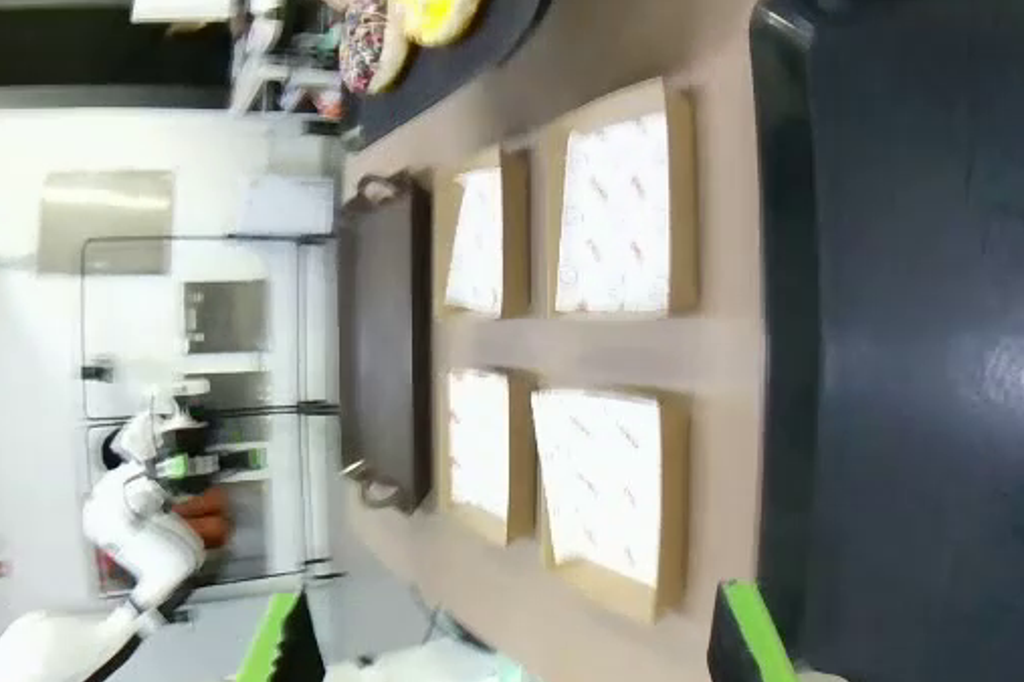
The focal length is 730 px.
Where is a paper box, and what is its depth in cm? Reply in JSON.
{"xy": [608, 444], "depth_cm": 50.4}
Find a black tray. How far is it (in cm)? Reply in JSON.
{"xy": [950, 126], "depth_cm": 27.0}
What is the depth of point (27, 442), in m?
3.644
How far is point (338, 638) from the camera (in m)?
4.418
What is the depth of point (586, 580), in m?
0.530
